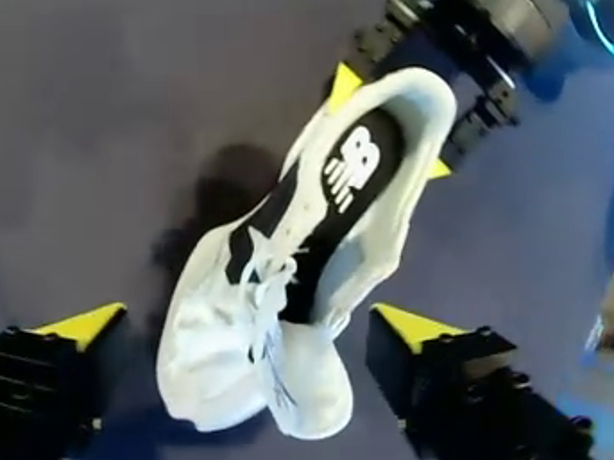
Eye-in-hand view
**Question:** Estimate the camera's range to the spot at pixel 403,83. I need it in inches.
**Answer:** Estimated at 8.4 in.

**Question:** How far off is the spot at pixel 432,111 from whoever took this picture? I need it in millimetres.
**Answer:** It's 221 mm away.

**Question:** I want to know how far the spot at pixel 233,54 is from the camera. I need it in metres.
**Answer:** 0.287 m from the camera.

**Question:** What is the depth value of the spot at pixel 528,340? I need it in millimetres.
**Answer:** The camera is 370 mm from the spot at pixel 528,340.

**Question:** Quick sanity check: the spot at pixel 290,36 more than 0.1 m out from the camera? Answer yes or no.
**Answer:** yes

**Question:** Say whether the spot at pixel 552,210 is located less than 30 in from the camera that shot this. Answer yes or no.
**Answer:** yes

